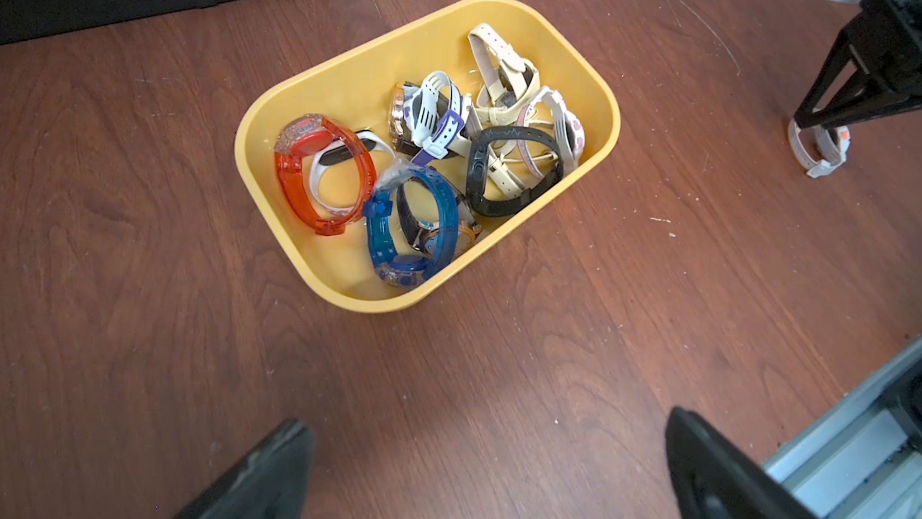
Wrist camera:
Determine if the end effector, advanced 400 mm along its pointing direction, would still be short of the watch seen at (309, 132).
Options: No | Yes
No

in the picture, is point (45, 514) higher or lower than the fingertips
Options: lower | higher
lower

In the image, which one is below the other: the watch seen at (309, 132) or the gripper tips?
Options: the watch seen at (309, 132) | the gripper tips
the gripper tips

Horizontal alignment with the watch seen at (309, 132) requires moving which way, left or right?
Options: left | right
left

